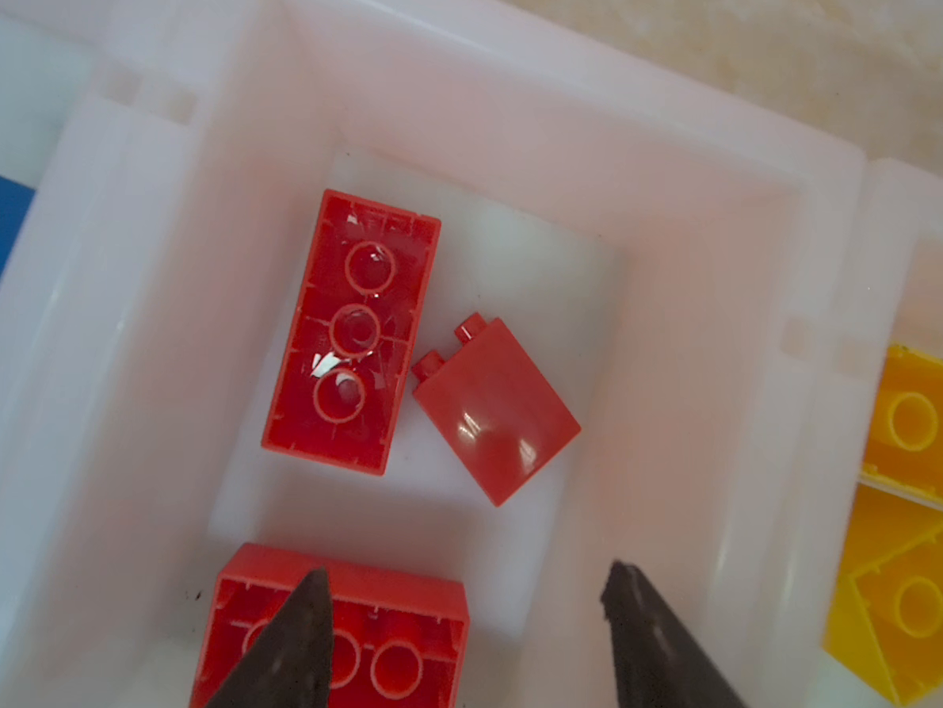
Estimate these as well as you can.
If someone who confuses left with right were asked to point at the object on the left here, which would they point at, the yellow lego near (914, 627) or the glossy red square plastic brick near (332, 416)? -> the yellow lego
If you listed the objects in the order a Hebrew reader scans a line, which comes first, the glossy red square plastic brick near (332, 416) or the yellow lego near (914, 627)? -> the yellow lego
